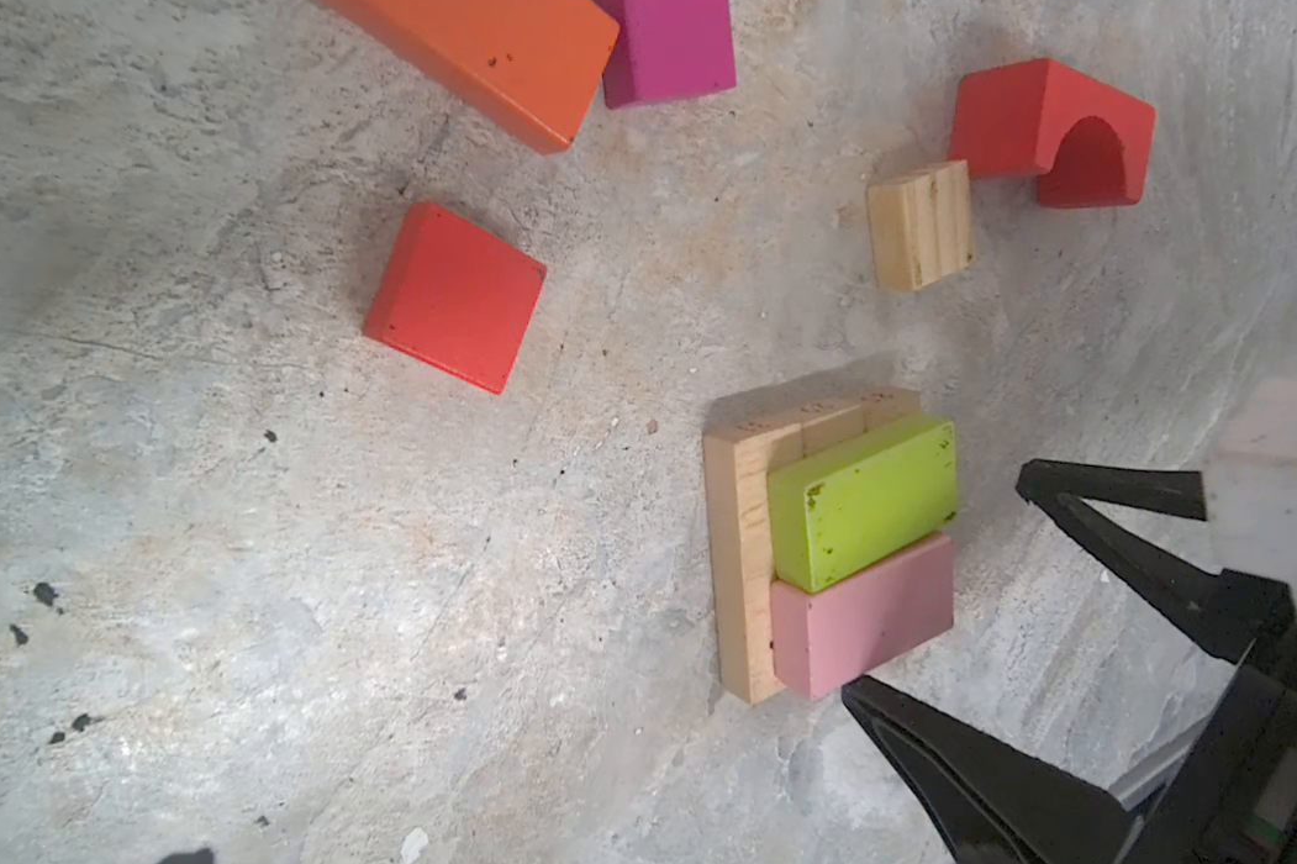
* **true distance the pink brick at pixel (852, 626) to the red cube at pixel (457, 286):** 14 cm.
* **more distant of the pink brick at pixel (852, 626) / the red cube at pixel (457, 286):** The pink brick.
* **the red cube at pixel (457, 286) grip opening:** 3 cm.
